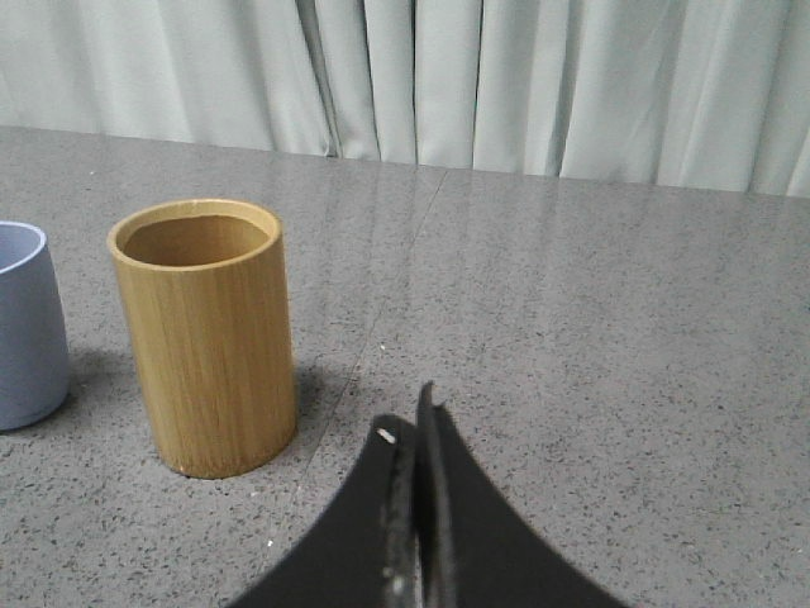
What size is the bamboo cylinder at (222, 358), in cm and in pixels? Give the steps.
Actual size ≈ 14.9 cm
Opposite edges: (186, 201), (248, 468)
Size in the image = sqrt((248 - 186)^2 + (468 - 201)^2) = 274 px
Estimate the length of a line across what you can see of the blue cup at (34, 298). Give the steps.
Actual size ≈ 11.3 cm
Opposite edges: (34, 227), (34, 421)
Size in the image = 421 - 227 = 194 px
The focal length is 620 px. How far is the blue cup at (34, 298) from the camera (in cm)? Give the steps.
Depth = focal length * actual size / size in the image = 620 * 11.3 / 194 = 36.1 cm
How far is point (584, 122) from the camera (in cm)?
73.2
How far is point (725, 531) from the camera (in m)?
0.315
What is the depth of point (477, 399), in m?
0.398
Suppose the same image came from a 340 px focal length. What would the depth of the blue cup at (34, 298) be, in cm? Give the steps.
Depth = focal length * actual size / size in the image = 340 * 11.3 / 194 = 19.8 cm
